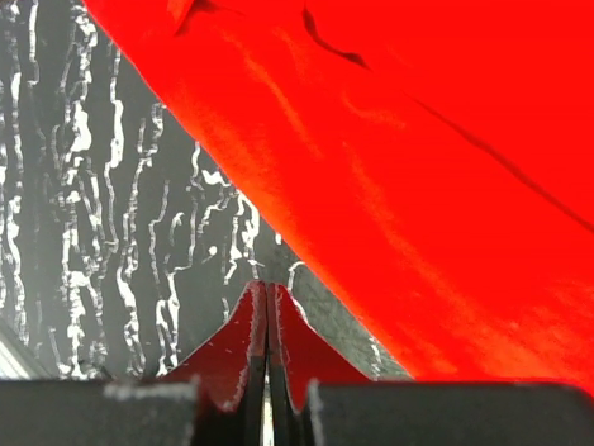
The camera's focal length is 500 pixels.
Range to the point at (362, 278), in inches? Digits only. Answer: 9.6
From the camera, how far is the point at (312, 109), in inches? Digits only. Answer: 9.6
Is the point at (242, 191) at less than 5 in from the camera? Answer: Nope
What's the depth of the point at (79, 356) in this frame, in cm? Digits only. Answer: 48.1
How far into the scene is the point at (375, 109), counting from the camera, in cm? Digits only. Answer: 22.6
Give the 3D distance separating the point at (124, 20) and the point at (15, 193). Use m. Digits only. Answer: 0.279
